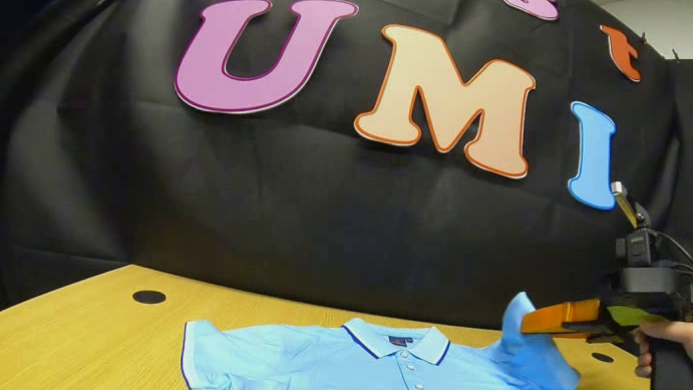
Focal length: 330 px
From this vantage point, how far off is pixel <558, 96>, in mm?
572 mm

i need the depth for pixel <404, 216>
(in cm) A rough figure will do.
55 cm

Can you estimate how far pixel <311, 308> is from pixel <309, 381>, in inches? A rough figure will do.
10 in

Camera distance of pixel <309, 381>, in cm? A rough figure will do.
27 cm

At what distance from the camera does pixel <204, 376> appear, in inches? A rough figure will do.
9 in

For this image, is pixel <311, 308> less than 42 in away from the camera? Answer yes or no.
Yes

